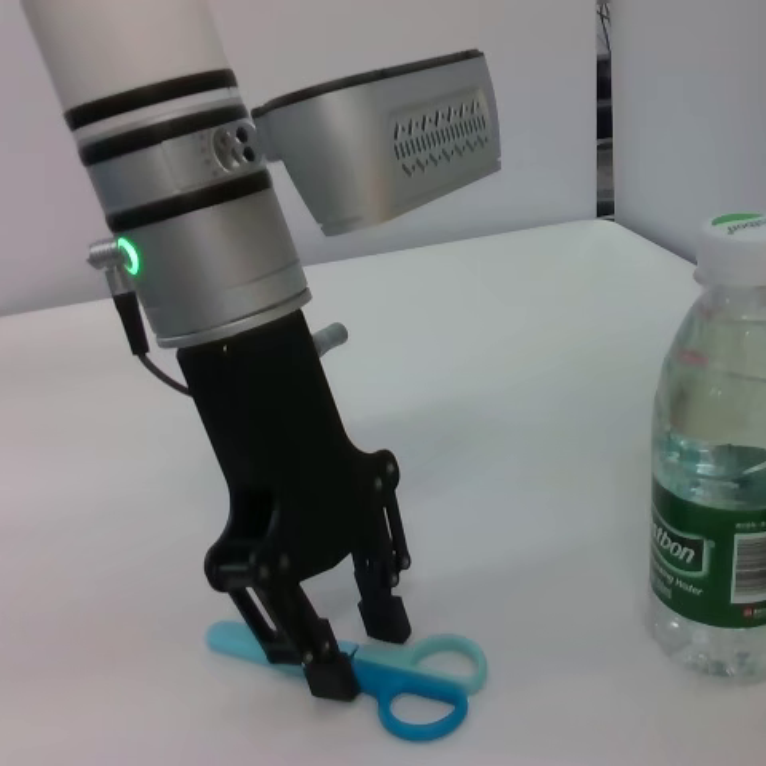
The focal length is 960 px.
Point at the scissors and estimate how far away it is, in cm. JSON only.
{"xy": [388, 671], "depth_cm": 39.1}
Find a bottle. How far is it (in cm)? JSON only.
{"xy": [733, 407], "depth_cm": 33.8}
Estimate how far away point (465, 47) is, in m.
0.852
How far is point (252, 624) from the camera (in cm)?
36.8
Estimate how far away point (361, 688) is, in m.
0.387
